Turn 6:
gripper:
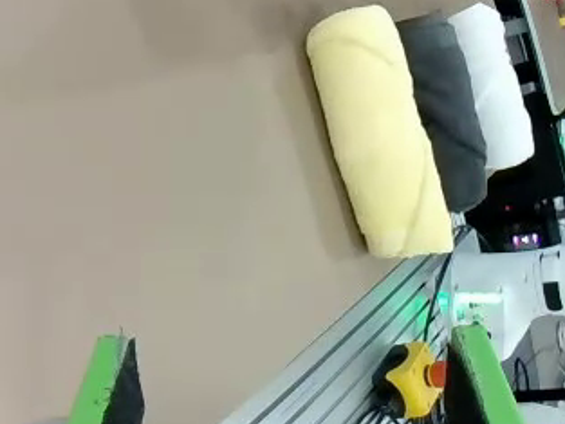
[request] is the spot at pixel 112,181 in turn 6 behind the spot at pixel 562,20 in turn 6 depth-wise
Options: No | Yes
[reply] No
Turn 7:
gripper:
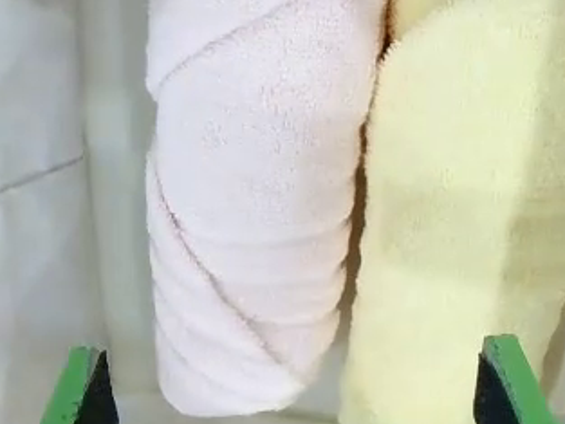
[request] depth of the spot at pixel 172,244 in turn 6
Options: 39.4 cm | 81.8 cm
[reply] 39.4 cm
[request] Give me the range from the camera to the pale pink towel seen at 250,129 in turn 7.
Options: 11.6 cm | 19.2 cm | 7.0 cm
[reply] 19.2 cm
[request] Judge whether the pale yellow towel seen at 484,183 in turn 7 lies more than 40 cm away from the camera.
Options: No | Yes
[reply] No
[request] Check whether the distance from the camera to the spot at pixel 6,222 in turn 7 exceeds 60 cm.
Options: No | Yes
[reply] No
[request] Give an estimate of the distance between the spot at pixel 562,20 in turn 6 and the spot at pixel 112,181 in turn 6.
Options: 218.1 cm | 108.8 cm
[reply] 218.1 cm
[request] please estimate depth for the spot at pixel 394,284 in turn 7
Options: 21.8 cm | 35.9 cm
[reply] 21.8 cm
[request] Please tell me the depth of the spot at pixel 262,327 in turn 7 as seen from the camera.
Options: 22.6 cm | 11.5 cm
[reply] 22.6 cm
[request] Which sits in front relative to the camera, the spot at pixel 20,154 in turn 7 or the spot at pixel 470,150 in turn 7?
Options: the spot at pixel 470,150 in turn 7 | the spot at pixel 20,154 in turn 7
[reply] the spot at pixel 470,150 in turn 7
